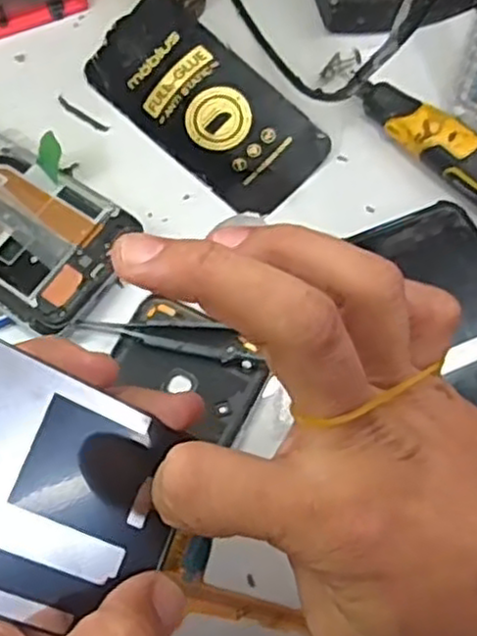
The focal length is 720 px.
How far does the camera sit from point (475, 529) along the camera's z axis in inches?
8.09

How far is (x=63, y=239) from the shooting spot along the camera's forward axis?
367 millimetres

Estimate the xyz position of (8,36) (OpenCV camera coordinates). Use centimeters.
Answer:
(-14.2, -17.3, 44.2)

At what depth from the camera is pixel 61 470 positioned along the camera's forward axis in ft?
0.701

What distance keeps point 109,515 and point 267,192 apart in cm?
23.8

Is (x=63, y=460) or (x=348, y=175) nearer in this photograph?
(x=63, y=460)

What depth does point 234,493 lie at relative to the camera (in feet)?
0.644

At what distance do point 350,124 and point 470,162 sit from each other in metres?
0.072

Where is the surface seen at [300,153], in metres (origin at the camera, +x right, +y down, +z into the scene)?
(0.034, -0.093, 0.419)

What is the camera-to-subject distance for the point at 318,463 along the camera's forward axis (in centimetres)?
20.4

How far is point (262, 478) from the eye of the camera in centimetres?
19.9

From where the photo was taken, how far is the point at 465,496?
8.15 inches

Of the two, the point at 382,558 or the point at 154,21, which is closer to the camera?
the point at 382,558

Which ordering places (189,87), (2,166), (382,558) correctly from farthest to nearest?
(189,87), (2,166), (382,558)

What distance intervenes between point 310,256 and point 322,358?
0.115 ft

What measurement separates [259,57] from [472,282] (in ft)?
0.602

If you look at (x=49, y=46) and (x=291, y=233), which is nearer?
(x=291, y=233)

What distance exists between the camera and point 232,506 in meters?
0.196

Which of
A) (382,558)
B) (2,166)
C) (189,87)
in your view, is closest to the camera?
(382,558)

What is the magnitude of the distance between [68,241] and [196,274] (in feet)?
0.650

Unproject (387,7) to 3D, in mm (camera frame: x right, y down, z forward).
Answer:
(87, -183, 441)

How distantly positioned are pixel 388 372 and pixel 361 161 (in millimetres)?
231

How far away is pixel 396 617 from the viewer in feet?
0.652
